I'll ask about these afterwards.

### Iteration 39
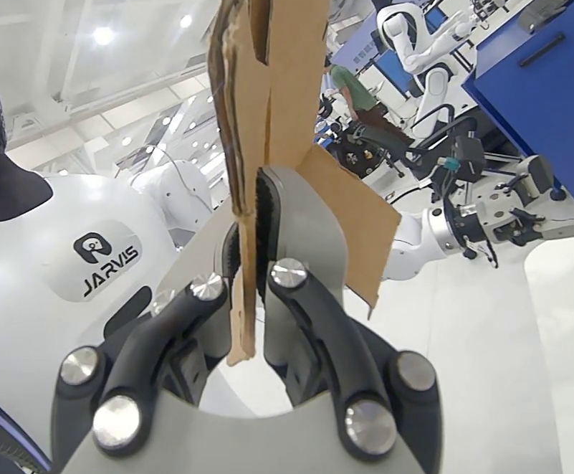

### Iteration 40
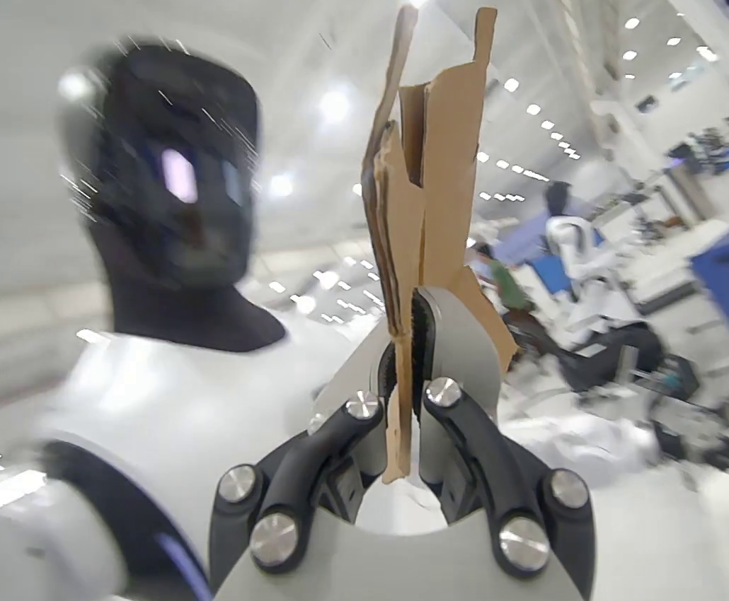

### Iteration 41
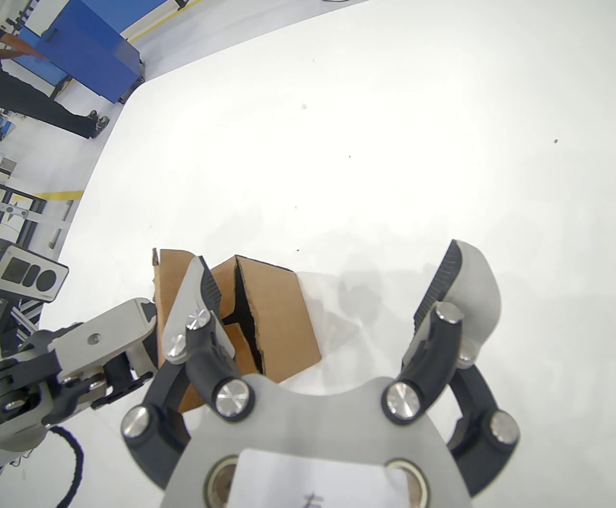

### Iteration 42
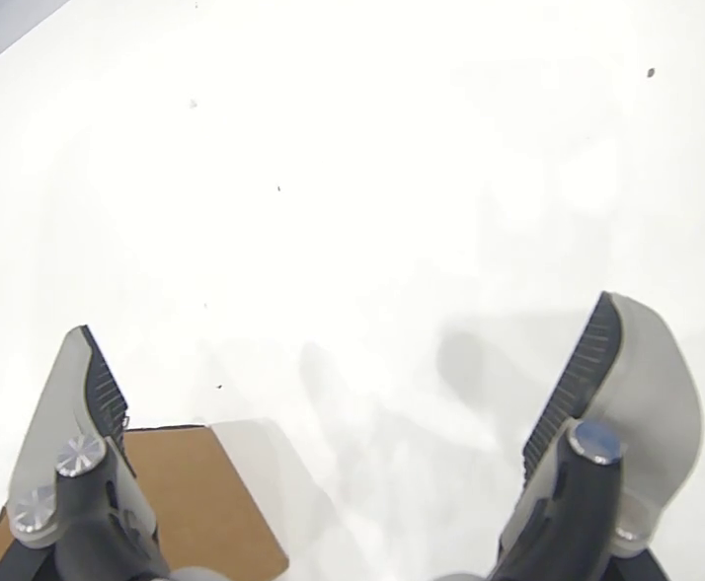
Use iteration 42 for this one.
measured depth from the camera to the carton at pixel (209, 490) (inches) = 8.0
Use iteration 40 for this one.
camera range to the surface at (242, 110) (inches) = 13.4
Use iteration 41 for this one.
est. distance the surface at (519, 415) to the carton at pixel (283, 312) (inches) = 6.3
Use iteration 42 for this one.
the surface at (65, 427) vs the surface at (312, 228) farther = surface at (312, 228)
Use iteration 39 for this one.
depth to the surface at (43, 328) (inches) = 10.9
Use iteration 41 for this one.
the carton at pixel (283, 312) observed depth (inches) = 6.6
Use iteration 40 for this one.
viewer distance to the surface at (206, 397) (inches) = 10.9
